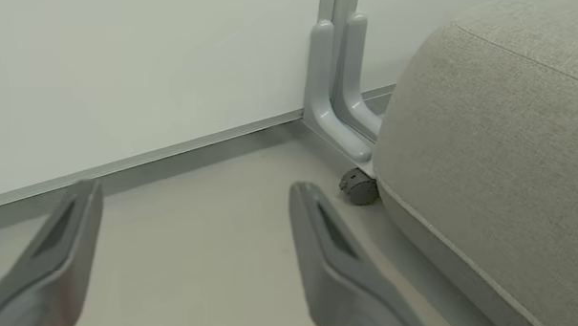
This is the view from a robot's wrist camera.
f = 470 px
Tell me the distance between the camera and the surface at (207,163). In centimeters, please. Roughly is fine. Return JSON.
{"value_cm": 84}
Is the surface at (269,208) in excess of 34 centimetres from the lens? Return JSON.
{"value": true}
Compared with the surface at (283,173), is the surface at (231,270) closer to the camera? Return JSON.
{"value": true}
